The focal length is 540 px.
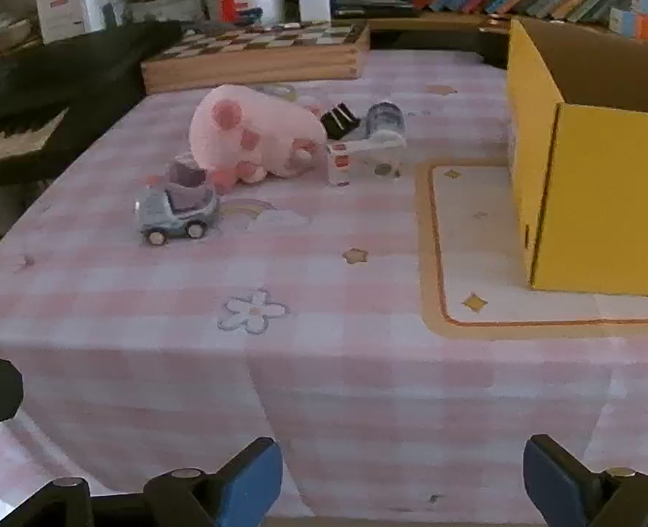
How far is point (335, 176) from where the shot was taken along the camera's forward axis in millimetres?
421

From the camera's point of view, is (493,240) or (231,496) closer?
(231,496)

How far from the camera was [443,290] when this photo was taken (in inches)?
12.46

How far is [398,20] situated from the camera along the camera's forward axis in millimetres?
749

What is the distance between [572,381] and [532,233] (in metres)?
0.087

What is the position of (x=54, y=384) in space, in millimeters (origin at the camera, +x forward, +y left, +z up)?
(338, 189, -78)

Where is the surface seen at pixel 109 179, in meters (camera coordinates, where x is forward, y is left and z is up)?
(0.493, 0.208, 0.083)

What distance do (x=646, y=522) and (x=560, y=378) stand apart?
0.217 m

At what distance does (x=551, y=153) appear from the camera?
253 millimetres

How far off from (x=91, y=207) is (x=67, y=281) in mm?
108

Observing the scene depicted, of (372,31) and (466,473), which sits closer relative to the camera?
(466,473)

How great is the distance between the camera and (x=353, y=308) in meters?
0.312

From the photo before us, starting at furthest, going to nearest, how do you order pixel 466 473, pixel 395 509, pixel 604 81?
1. pixel 604 81
2. pixel 395 509
3. pixel 466 473

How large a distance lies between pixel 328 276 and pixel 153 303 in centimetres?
11.3

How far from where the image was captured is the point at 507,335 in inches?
11.07

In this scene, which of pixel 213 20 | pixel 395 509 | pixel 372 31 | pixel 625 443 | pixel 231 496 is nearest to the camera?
pixel 231 496

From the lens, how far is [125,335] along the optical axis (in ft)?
1.030

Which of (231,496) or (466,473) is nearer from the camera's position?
(231,496)

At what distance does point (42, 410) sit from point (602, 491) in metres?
0.390

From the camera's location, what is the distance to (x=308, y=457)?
0.343 m

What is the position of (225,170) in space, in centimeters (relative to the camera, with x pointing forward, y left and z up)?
(42.6, 8.0, 7.4)

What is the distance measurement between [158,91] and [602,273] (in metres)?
0.606

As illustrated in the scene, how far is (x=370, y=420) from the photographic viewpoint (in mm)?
308
